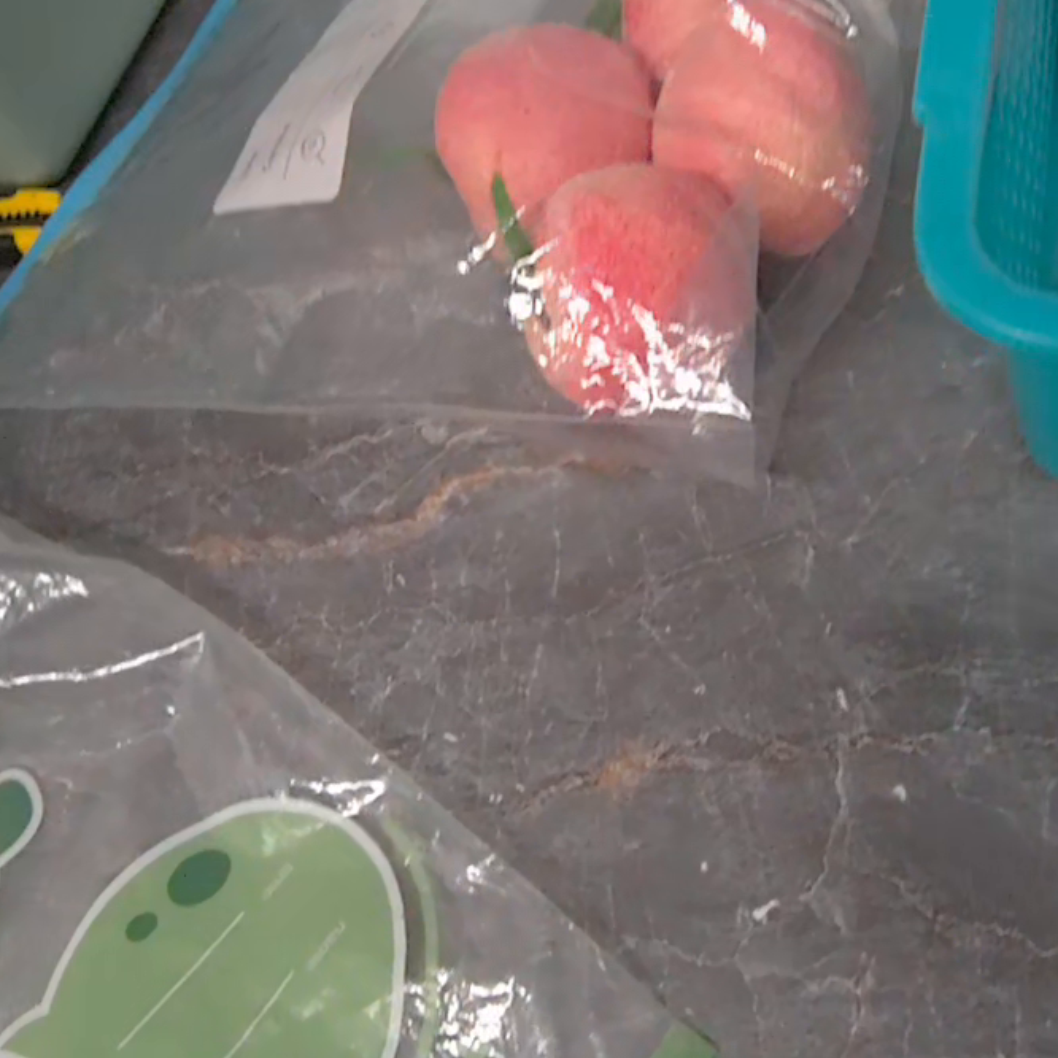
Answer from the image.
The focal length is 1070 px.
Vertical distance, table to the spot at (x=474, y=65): 6 centimetres
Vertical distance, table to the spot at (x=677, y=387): 5 centimetres
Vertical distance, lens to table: 29 centimetres
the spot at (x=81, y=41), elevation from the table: 3 centimetres
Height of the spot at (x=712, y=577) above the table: 0 centimetres
